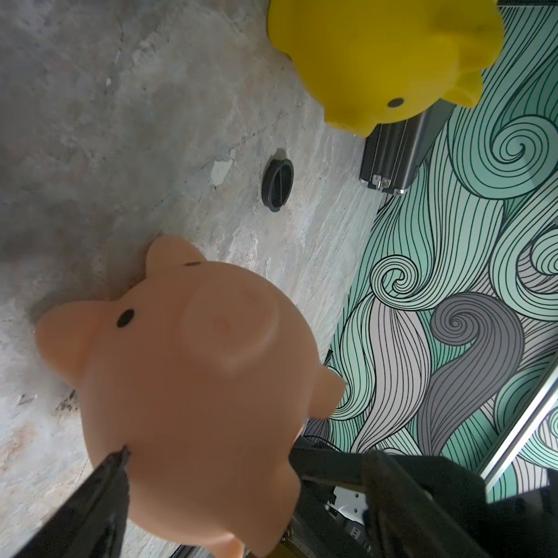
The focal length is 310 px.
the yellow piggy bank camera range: 6 inches.
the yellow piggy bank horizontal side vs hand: Right.
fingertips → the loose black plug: 8 inches.
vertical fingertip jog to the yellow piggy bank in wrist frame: Up: 4 inches.
